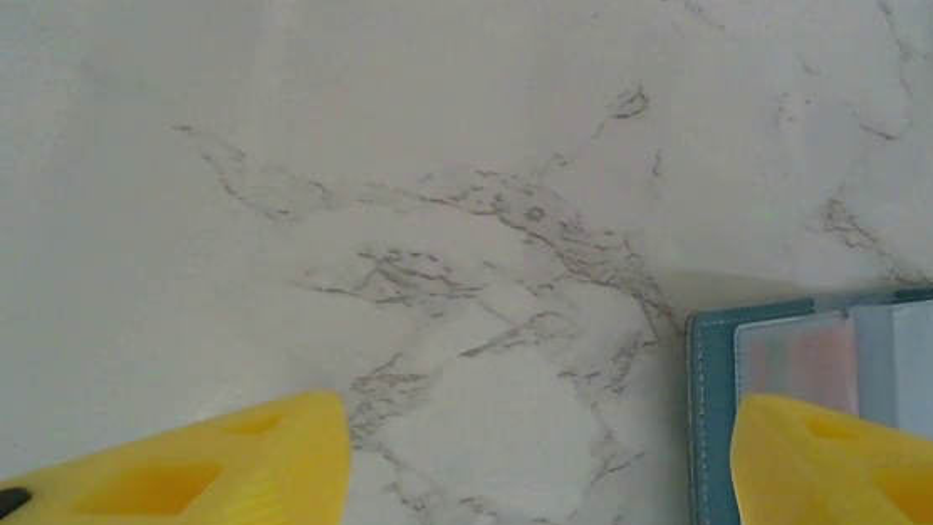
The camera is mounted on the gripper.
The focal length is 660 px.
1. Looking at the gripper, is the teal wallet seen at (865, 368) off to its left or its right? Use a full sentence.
With respect to the fingers, the teal wallet seen at (865, 368) is located on the right.
